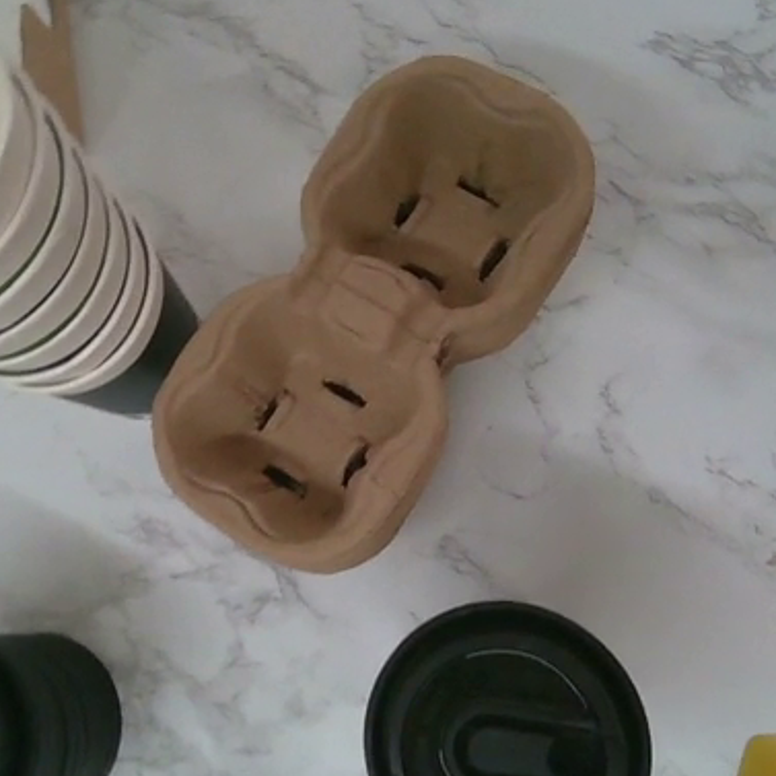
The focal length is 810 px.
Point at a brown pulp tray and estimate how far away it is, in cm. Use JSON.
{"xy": [449, 190], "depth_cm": 36.6}
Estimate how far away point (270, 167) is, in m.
0.431
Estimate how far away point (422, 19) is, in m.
0.429
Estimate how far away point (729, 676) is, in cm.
34.5
